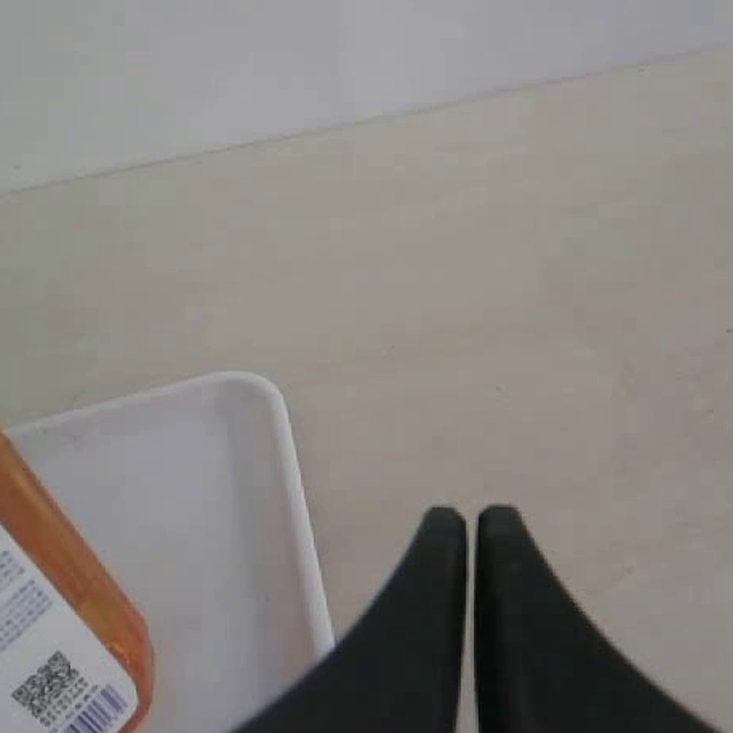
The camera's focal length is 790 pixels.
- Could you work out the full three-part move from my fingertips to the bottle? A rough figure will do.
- The move is 11 cm left, 8 cm down and 7 cm forward.
